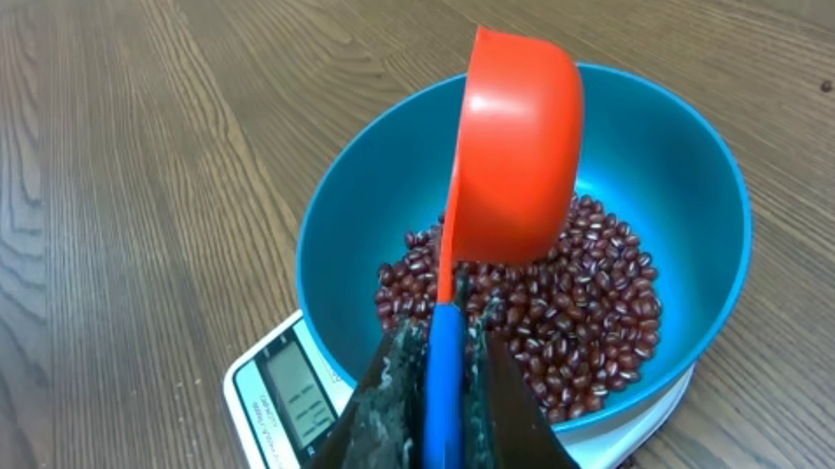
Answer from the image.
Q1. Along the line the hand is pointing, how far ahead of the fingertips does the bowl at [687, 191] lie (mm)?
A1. 138mm from the fingertips.

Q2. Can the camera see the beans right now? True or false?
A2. True

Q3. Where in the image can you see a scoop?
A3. [517, 147]

